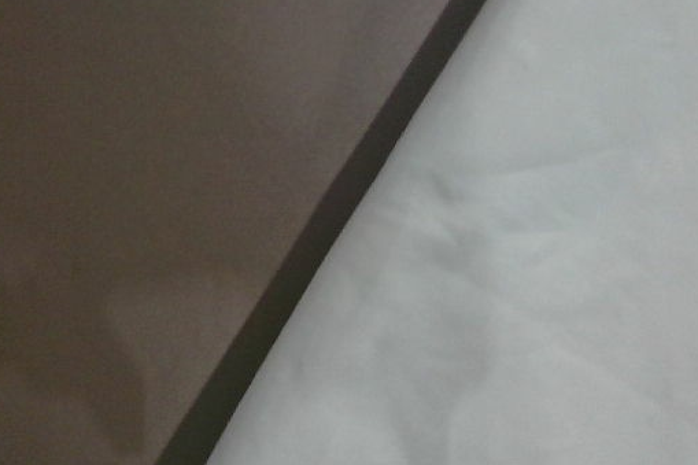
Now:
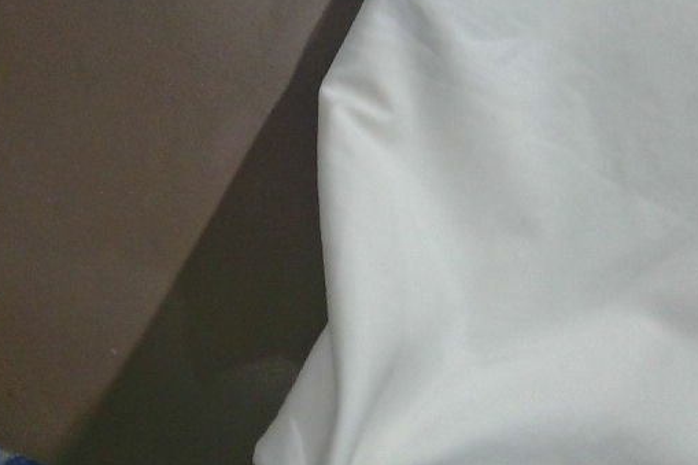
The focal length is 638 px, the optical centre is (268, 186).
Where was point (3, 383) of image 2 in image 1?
out of view
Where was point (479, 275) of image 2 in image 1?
out of view
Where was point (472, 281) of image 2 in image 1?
out of view
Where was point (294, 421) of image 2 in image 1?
out of view
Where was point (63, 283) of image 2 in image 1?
out of view
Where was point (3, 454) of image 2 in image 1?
out of view
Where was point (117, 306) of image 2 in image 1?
out of view
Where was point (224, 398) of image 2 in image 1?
out of view
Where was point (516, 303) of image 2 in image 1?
out of view
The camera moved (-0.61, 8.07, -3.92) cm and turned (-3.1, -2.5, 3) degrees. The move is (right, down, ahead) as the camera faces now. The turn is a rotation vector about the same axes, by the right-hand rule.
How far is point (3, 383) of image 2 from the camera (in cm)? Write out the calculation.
In image 1: out of view, so can't triangulate
Depth: about 21.7 cm
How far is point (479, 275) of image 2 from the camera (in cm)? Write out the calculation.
In image 1: out of view, so can't triangulate
Depth: about 22.8 cm
